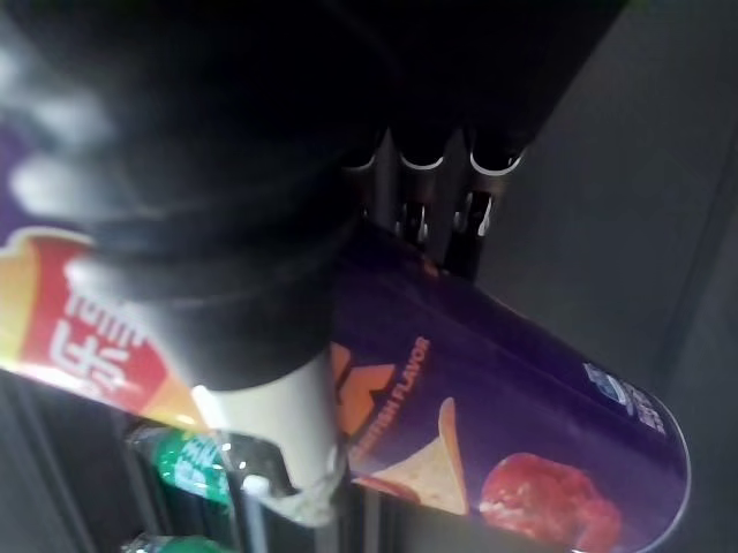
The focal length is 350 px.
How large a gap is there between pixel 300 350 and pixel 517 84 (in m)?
0.07

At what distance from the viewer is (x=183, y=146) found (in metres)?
0.04

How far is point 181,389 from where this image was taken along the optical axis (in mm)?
77

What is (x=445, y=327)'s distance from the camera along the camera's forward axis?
9.1 centimetres

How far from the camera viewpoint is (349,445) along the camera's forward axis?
0.09 m

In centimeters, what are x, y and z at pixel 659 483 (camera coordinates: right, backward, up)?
(9.4, -10.7, -6.1)

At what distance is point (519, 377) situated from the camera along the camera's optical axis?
0.313 ft

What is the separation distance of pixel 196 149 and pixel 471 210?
0.10 metres

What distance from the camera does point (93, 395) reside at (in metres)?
0.08

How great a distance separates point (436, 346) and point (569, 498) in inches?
2.49

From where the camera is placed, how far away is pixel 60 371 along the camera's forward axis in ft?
0.24

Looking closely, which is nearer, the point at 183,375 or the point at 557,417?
the point at 183,375

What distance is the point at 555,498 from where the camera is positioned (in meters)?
0.10

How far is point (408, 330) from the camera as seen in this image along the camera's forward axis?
8.7 centimetres

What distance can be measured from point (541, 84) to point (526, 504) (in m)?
0.11

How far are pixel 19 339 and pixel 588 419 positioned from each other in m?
0.14

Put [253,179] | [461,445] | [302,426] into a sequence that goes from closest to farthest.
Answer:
[253,179], [302,426], [461,445]

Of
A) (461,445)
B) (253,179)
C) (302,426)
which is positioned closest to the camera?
(253,179)

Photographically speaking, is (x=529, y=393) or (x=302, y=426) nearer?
(x=302, y=426)

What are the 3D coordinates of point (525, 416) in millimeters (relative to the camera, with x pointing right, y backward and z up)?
(45, -94, -35)

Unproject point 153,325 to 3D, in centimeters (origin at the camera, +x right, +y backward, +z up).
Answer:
(-3.2, -5.5, -0.6)

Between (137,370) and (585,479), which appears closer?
(137,370)
